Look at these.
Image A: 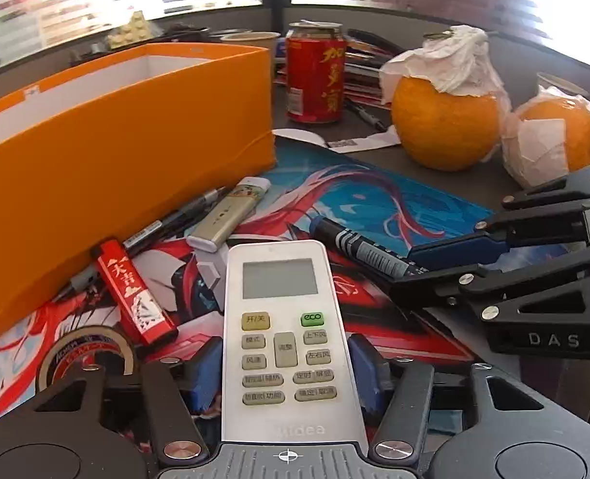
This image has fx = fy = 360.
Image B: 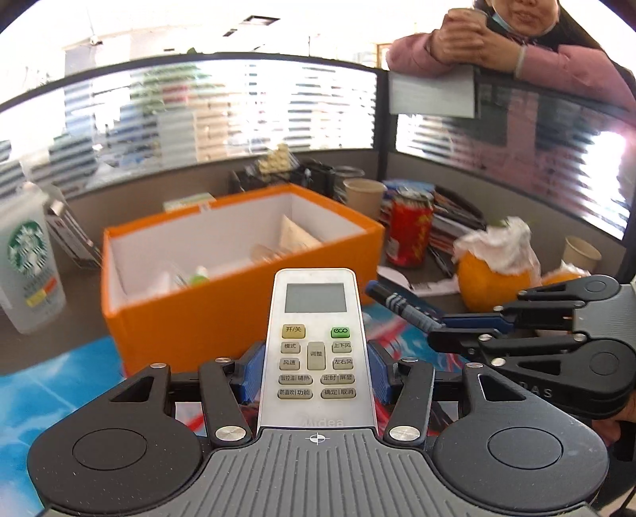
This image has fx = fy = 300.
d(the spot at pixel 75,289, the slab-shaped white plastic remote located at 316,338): 45.3 cm
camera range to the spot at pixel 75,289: 36.4 cm
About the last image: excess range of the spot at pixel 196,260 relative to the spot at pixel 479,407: 33.7 cm
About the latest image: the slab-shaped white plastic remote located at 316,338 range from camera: 14.9 cm
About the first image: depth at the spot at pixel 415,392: 7.9 cm
